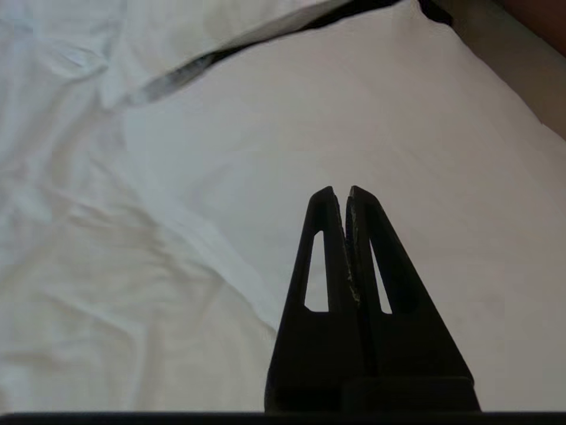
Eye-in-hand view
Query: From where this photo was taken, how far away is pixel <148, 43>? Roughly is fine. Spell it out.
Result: Fifty-one centimetres
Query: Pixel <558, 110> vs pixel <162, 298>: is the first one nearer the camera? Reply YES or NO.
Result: NO
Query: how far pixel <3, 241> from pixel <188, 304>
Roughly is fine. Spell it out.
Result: Twenty-two centimetres
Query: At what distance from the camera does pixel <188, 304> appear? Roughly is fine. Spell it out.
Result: Forty centimetres
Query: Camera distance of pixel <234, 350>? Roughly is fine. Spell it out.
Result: Thirty-eight centimetres
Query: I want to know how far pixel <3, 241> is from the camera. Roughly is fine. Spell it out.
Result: Forty-three centimetres
